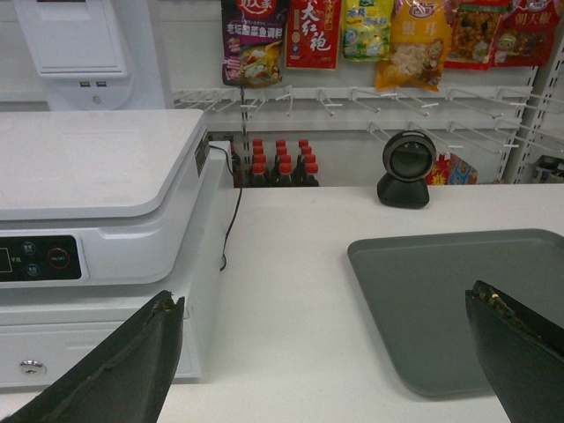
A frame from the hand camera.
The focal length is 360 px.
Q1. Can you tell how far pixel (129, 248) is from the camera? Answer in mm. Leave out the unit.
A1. 266

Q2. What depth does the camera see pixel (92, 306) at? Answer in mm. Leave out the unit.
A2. 284

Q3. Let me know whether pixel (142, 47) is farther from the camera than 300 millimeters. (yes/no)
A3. Yes

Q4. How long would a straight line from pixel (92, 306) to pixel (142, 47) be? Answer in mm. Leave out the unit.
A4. 402

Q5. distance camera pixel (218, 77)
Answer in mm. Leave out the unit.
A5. 997

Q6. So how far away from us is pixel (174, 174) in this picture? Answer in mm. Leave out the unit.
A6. 320

